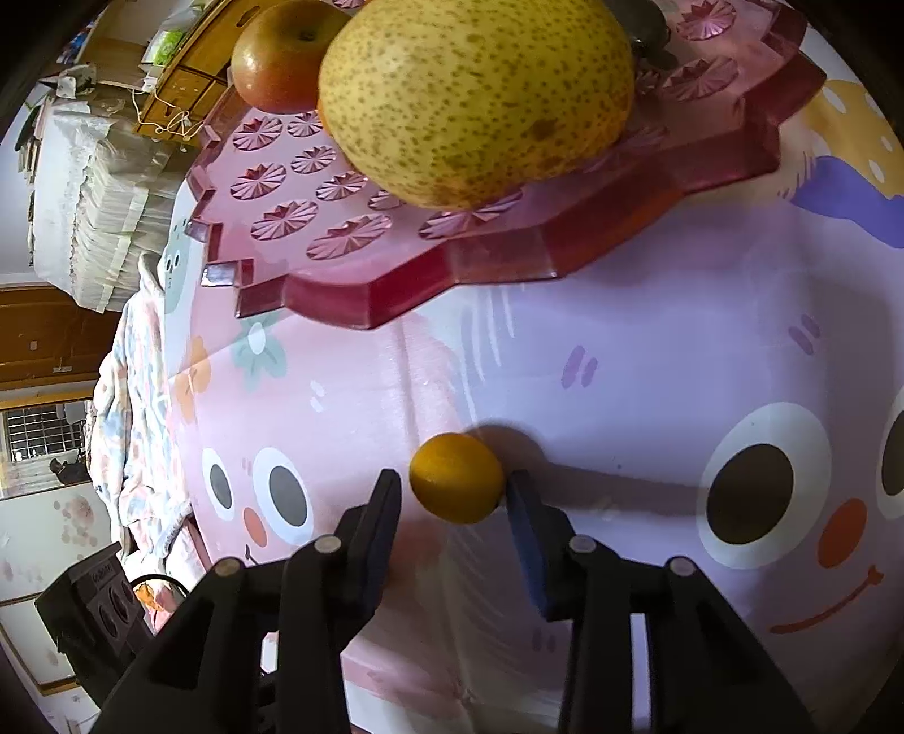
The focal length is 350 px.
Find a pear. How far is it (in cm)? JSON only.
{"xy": [475, 96], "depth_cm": 4.0}
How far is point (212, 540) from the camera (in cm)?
27.9
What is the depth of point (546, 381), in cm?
12.0
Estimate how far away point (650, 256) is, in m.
0.099
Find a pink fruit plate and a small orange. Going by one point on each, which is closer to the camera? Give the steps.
Pink fruit plate: pixel (509, 249), depth ≈ 5.2 cm
Small orange: pixel (456, 486), depth ≈ 11.0 cm
Compare the depths: 5.2 < 11.0
Closer: pink fruit plate
